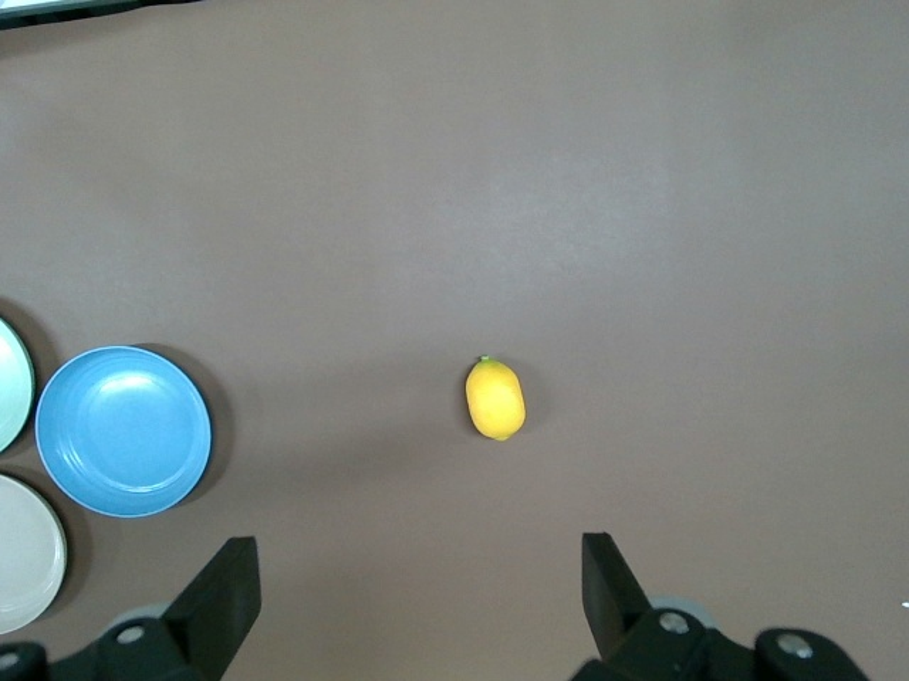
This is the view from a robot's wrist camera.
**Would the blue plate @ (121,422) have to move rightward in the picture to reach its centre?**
yes

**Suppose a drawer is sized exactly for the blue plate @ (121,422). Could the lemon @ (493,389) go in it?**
yes

